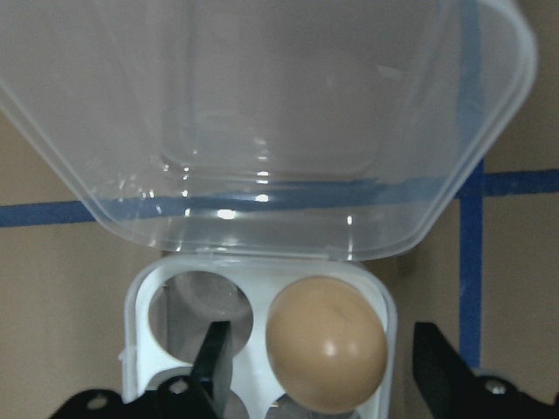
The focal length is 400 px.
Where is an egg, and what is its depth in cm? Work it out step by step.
Location: (326, 344)
Edge pixels: (266, 344), (387, 344)
Size in pixels = 387 − 266 = 121 px
Actual size ≈ 4.1 cm
Depth = focal length × actual size ÷ size in pixels = 400 × 4.1 ÷ 121 = 13.6 cm
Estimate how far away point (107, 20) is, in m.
0.161
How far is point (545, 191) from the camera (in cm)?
17.4
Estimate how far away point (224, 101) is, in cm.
17.1
